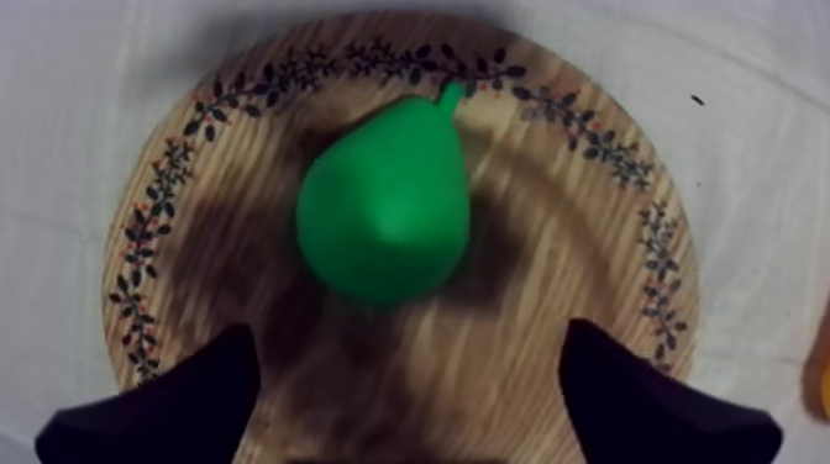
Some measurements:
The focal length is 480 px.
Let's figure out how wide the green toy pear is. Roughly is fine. 6 cm
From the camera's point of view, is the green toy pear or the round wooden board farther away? the round wooden board
